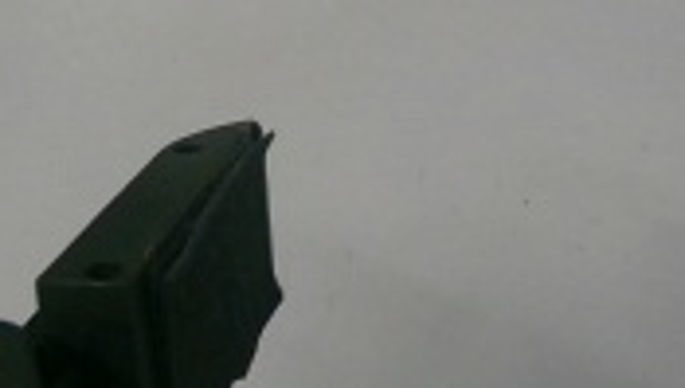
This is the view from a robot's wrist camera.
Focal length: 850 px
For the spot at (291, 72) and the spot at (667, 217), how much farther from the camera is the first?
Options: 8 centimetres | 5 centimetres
5 centimetres
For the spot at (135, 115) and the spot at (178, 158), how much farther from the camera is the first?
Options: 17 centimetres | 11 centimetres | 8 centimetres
11 centimetres
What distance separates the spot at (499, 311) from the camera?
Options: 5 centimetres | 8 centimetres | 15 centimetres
15 centimetres
